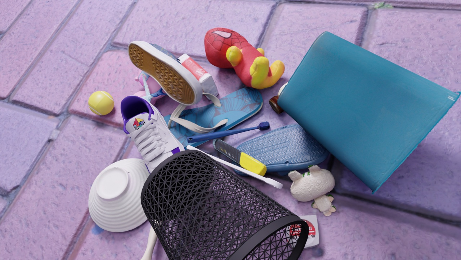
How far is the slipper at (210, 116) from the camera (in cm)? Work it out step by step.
Edges: (174, 136), (260, 93)
Physical span across the line of sight: about 22.7 cm
Span in pixels = sqrt((260 - 174)^2 + (136 - 93)^2) = 96 px
Focal length: about 330 px
Distance = focal length * physical span / span in pixels = 330 * 22.7 / 96 = 78.0 cm
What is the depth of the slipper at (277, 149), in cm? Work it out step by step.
Edges: (236, 147), (329, 153)
Physical span across the line of sight: about 19.3 cm
Span in pixels = sqrt((329 - 236)^2 + (153 - 147)^2) = 93 px
Distance = focal length * physical span / span in pixels = 330 * 19.3 / 93 = 68.5 cm
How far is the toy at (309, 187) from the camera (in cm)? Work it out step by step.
Edges: (324, 169), (324, 215)
Physical span across the line of sight: about 8.9 cm
Span in pixels = 215 - 169 = 46 px
Distance = focal length * physical span / span in pixels = 330 * 8.9 / 46 = 63.8 cm
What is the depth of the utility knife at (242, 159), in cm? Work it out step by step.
Edges: (212, 142), (265, 173)
Physical span across the line of sight: about 12.9 cm
Span in pixels = sqrt((265 - 212)^2 + (173 - 142)^2) = 61 px
Distance = focal length * physical span / span in pixels = 330 * 12.9 / 61 = 69.8 cm
